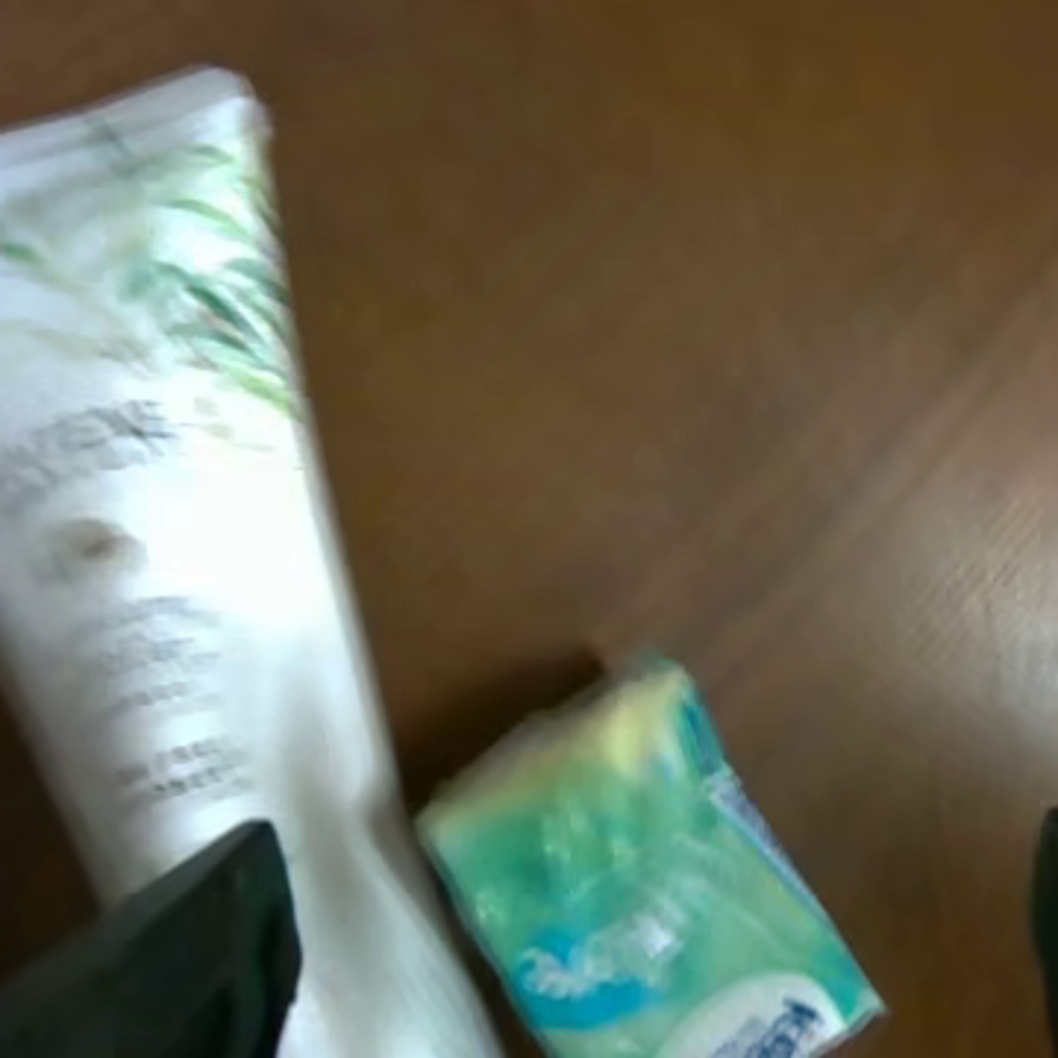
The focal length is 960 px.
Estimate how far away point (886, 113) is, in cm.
21.7
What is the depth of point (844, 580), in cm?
19.7
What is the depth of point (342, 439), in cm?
17.5
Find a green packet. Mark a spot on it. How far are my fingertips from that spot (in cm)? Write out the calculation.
Where the fingertips would meet: pixel (660, 869), depth ≈ 9.5 cm
Green packet: pixel (642, 909), depth ≈ 14.3 cm
Forward = object depth - fingertip depth = 14.3 - 9.5 = 4.8 cm
Right of the fingertips ≈ -0.3 cm
Down from the fingertips ≈ 2.3 cm
Distance = √(forward² + right² + down²) = √(4.8² + (-0.3)² + 2.3²) = 5.3 cm
